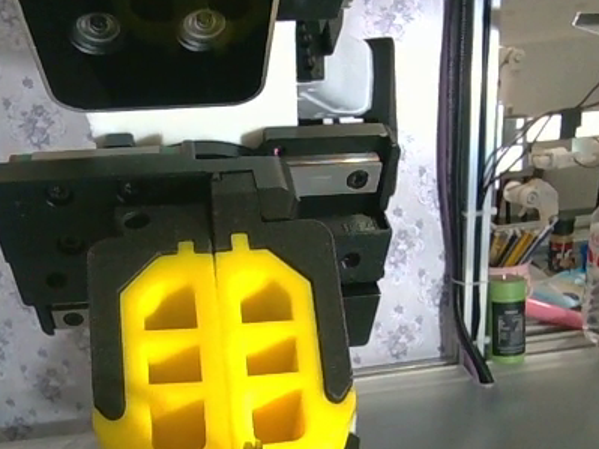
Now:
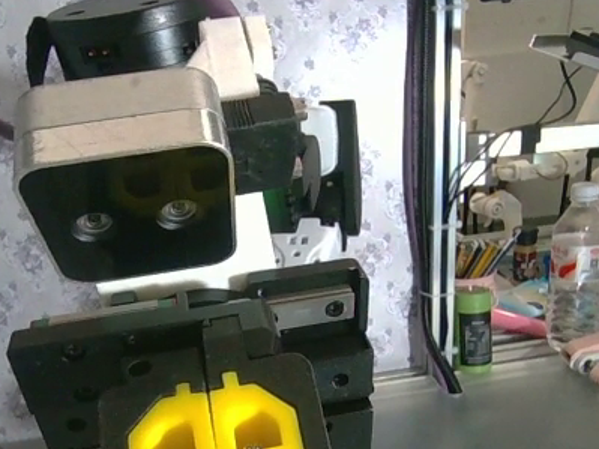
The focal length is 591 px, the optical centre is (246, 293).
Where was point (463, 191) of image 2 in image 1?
[498, 177]
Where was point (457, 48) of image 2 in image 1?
[495, 29]
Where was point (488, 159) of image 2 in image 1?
[525, 145]
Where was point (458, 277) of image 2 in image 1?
[492, 265]
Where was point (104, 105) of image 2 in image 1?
moved
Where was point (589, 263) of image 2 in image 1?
out of view
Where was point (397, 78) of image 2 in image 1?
[432, 61]
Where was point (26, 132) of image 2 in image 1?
moved
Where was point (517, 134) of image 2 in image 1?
[556, 118]
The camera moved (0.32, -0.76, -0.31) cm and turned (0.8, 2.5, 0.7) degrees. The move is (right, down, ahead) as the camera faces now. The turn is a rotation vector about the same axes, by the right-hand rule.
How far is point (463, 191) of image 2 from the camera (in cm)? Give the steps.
In image 1: (498, 177)
Lens distortion: small
With the camera's turn undone = (498, 177) rotated by (-0.8, -2.5, -0.7) degrees = (466, 185)
Shift in y = 185 - 191 = -6 px, too small to triangulate
Depth ≈ 69.2 cm
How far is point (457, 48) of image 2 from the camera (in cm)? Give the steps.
In image 1: (495, 29)
Lens distortion: small
With the camera's turn undone = (495, 29) rotated by (-0.8, -2.5, -0.7) degrees = (461, 40)
Shift in y = 40 - 48 = -8 px, too small to triangulate
Depth ≈ 63.0 cm
